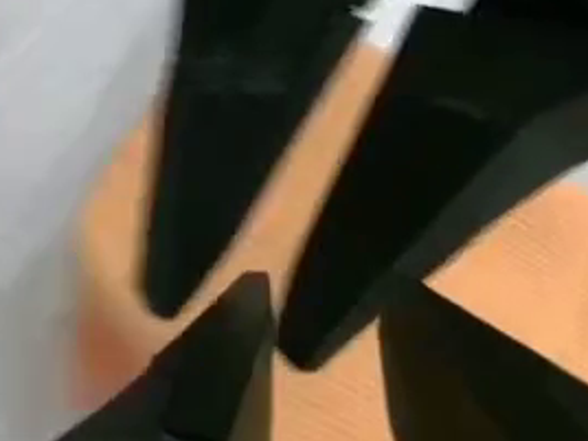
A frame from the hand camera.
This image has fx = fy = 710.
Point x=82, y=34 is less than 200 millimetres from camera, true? no
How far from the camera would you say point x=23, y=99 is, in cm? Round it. The depth is 23 centimetres.
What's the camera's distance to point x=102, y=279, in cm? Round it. It's 22 centimetres away.
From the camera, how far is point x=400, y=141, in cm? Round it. Around 12 centimetres.
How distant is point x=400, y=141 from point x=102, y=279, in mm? Best guess: 126 millimetres.
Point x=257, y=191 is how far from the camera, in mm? Roughly 99 millimetres.
